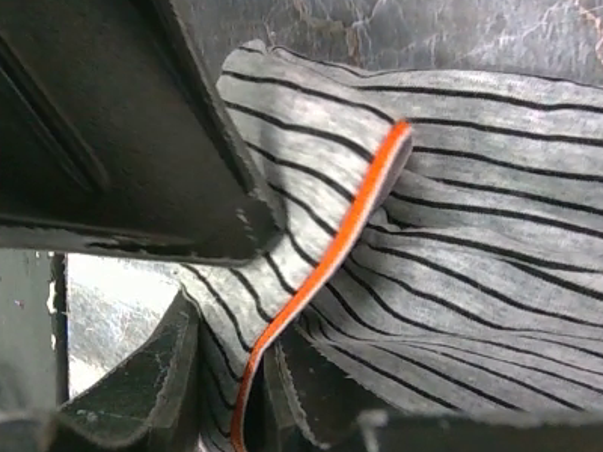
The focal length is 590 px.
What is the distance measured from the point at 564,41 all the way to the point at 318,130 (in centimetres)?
4.9

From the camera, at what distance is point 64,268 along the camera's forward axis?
0.204 meters

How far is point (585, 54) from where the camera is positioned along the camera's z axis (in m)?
0.113

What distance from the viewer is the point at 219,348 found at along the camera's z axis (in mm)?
118

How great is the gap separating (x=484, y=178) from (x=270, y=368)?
0.193 feet

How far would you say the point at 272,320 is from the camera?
111mm

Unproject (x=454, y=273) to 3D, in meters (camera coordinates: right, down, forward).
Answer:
(0.031, 0.010, 0.125)

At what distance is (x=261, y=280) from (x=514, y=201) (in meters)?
0.053

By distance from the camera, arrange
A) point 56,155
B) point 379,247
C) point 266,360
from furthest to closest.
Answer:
1. point 379,247
2. point 266,360
3. point 56,155

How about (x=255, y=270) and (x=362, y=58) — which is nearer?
(x=255, y=270)

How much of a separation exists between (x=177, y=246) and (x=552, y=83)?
3.01 inches

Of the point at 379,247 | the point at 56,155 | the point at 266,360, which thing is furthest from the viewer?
the point at 379,247

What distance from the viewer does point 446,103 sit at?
0.124 m

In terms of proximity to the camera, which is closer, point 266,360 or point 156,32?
point 156,32

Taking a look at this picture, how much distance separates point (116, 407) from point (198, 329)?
44 mm

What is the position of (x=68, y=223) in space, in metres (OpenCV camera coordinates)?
(-0.035, 0.000, 0.085)

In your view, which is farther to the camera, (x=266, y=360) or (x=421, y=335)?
(x=421, y=335)

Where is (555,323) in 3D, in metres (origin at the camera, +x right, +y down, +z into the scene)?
(0.050, 0.019, 0.123)

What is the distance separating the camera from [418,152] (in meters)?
0.127

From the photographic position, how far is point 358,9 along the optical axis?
13.2 cm

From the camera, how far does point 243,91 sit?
0.125 metres

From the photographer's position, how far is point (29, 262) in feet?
0.698

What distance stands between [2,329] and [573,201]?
0.213m
